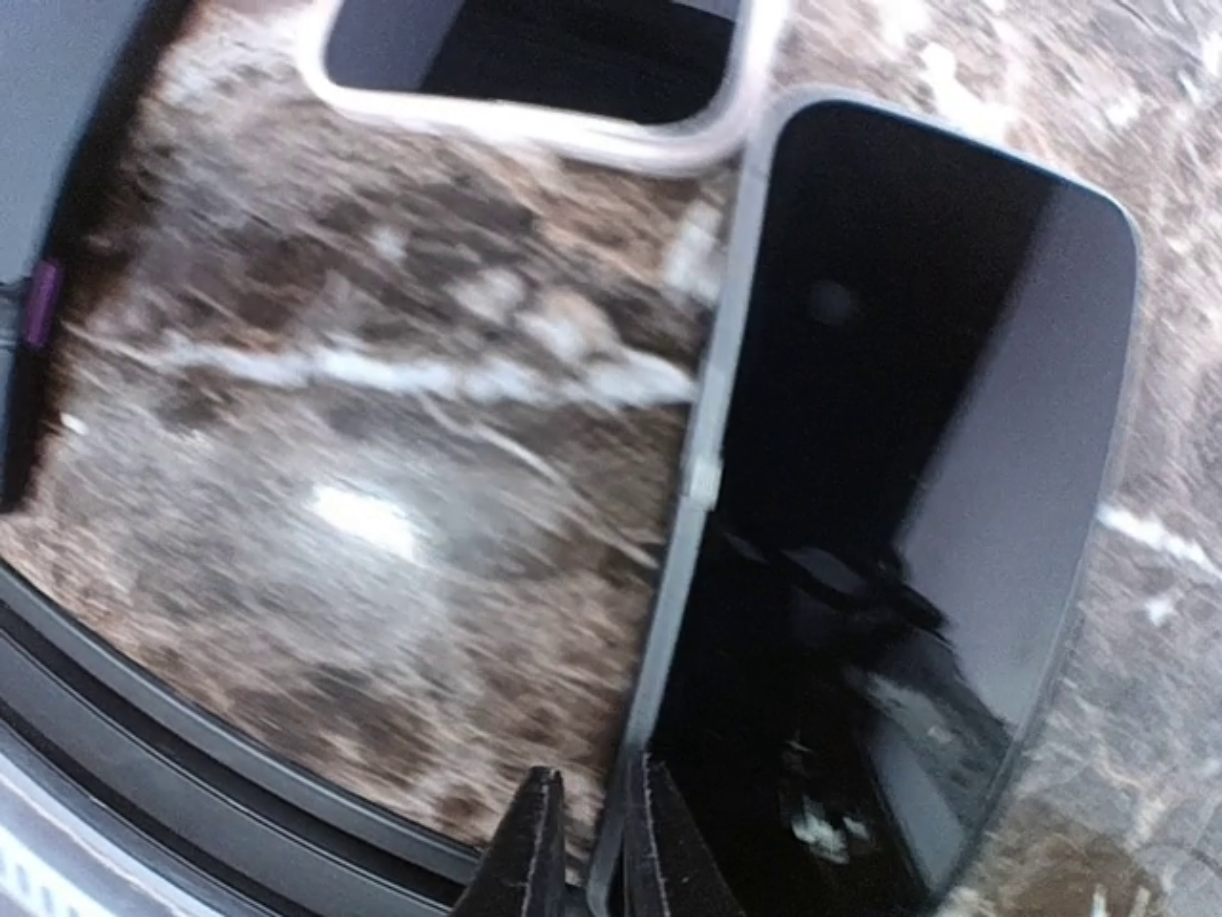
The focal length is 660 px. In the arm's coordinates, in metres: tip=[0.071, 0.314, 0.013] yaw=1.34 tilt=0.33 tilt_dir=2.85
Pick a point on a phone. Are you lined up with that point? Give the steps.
Phone: pixel (652, 86)
Where the gripper would land: (594, 742)
Gap right in the picture ≈ 0.009 m
Gap up in the picture ≈ 0.107 m
Picture right, in the arm's axes = (cos(yaw), sin(yaw)) = (cos(1.34), sin(1.34)) = (0.229, 0.973)
Picture up, in the arm's axes = (-sin(yaw), cos(yaw)) = (-0.973, 0.229)
Move = gap right × picture right + gap up × picture up = 0.009 × (0.229, 0.973) + 0.107 × (-0.973, 0.229) = (-0.102, 0.033) m
Target = tip + move = (0.071, 0.314) + (-0.102, 0.033) = (-0.031, 0.347) m
Length of the move = √((-0.102)² + 0.033²) = 0.107 m
Lined up (within 0.02 m)? 0.107 ≥ 0.02, so no
